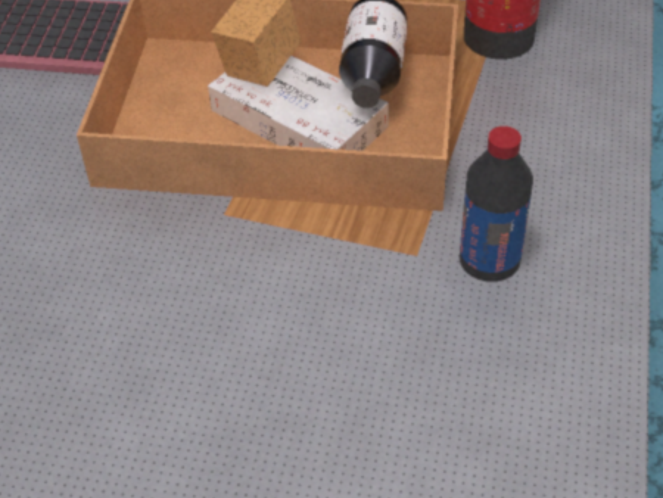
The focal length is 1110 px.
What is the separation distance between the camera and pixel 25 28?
1370mm

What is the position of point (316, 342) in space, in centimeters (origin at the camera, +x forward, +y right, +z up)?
(106.0, -1.5, -8.9)

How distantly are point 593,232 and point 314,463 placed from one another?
39.3cm

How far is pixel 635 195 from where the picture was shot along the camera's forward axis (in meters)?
1.180

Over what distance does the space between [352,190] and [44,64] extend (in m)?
0.428

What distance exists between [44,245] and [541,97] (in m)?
0.581

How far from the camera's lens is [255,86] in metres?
1.250

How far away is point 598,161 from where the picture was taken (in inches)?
47.85

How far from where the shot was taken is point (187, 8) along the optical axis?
1.333 meters

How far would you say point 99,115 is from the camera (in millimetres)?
1209

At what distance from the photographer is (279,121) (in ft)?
3.970

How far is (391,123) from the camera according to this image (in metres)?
1.261

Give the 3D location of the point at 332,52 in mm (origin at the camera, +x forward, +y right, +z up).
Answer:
(1348, 1, 237)

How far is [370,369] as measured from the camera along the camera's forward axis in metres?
1.038

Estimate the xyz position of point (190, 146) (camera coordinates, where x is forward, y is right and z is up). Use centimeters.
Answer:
(114.4, -14.4, 10.5)

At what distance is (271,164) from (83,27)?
37.3cm
